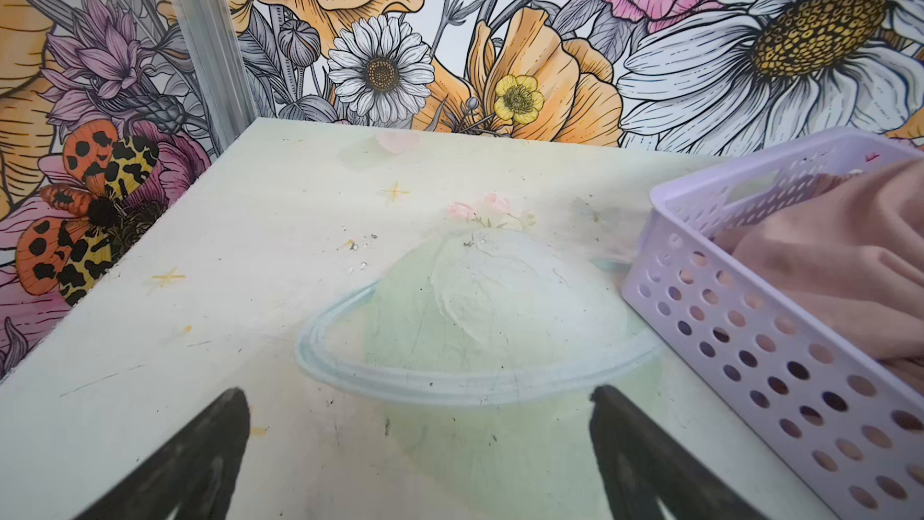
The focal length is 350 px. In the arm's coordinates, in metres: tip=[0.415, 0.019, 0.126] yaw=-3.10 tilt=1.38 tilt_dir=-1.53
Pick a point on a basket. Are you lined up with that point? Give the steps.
Basket: pixel (808, 409)
Where the gripper would land, going straight down: below the picture
Error right in the picture ≈ 0.198 m
Error up in the picture ≈ 0.037 m
Picture right, in the arm's axes = (cos(yaw), sin(yaw)) = (cos(-3.10), sin(-3.10)) = (-0.999, -0.042)
Picture up, in the arm's axes = (-sin(yaw), cos(yaw)) = (0.042, -0.999)
Move = error right × picture right + error up × picture up = 0.198 × (-0.999, -0.042) + 0.037 × (0.042, -0.999) = (-0.196, -0.045) m
Target = tip + move = (0.415, 0.019) + (-0.196, -0.045) = (0.219, -0.026) m
Distance to move = √((-0.196)² + (-0.045)²) = 0.201 m
Lined up (within 0.02 m)? 0.201 ≥ 0.02, so no
